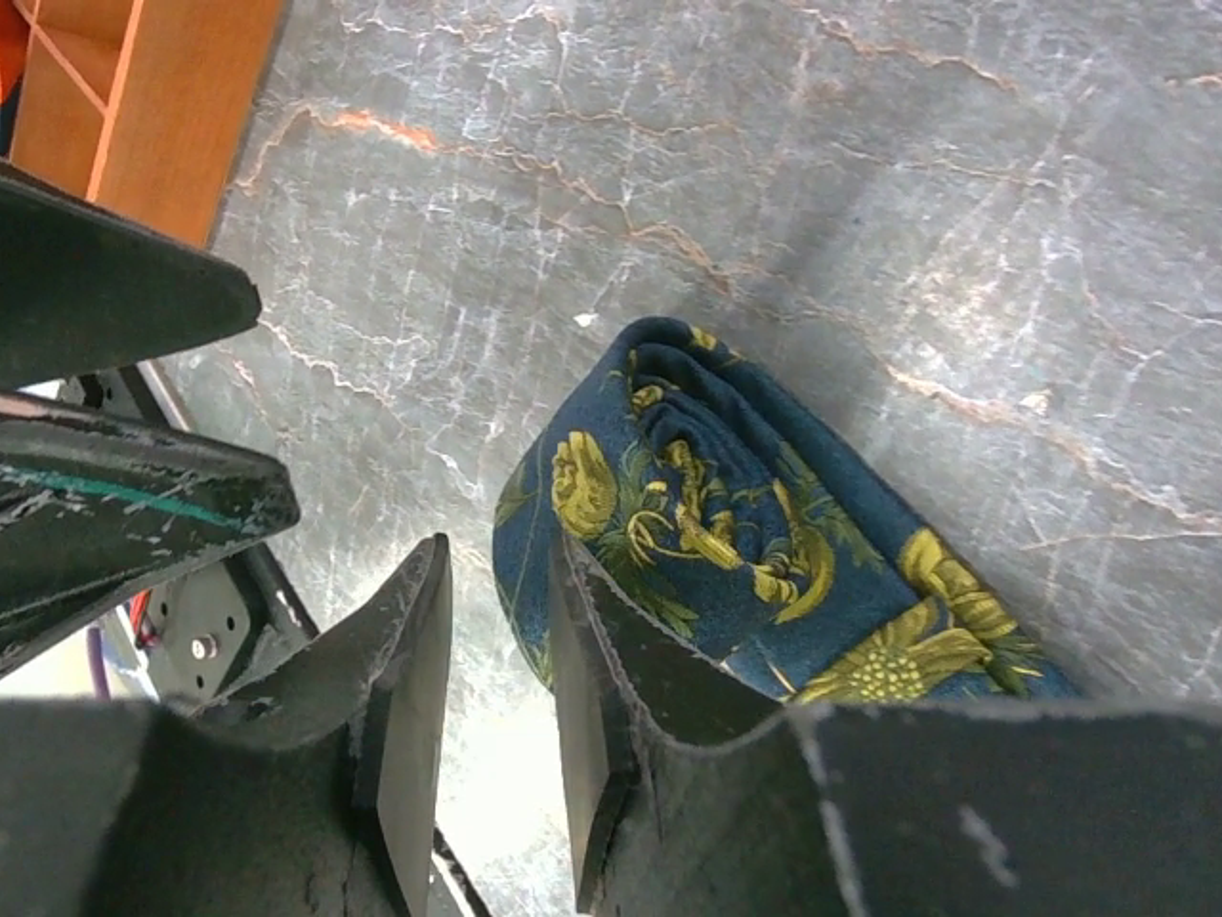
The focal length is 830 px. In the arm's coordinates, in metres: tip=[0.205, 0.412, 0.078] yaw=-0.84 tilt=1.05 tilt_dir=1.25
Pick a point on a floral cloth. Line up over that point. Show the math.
Floral cloth: at (734, 514)
Spot straight below the gripper: (541, 546)
Offset right in the picture ≈ 0.030 m
Offset up in the picture ≈ 0.007 m
Picture right, in the arm's axes = (cos(yaw), sin(yaw)) = (cos(-0.84), sin(-0.84)) = (0.667, -0.745)
Picture up, in the arm's axes = (-sin(yaw), cos(yaw)) = (0.745, 0.667)
Move = offset right × picture right + offset up × picture up = 0.030 × (0.667, -0.745) + 0.007 × (0.745, 0.667) = (0.025, -0.018) m
Target = tip + move = (0.205, 0.412) + (0.025, -0.018) = (0.230, 0.394) m
Distance to move = √(0.025² + (-0.018)²) = 0.031 m
Already lined up (within 0.02 m)? 0.031 ≥ 0.02, so no
